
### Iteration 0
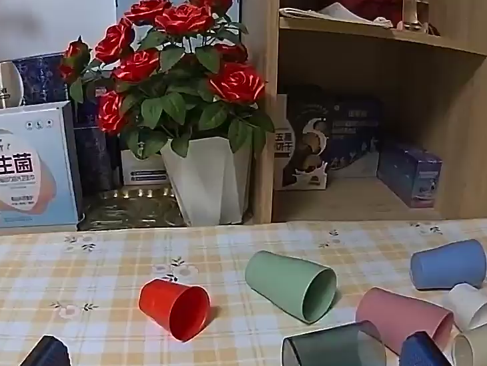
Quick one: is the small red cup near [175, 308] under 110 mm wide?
Yes.

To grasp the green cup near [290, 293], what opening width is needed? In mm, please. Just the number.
68


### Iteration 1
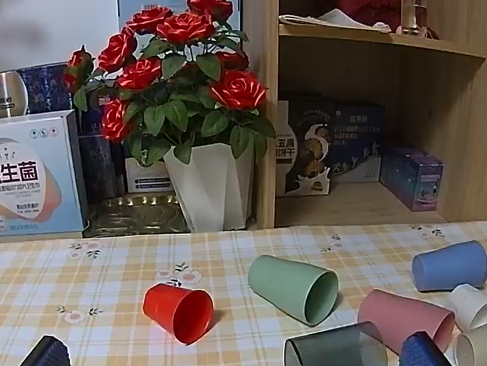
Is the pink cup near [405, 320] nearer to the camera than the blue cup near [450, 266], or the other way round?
pink cup

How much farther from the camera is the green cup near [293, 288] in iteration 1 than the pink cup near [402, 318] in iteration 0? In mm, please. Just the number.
67

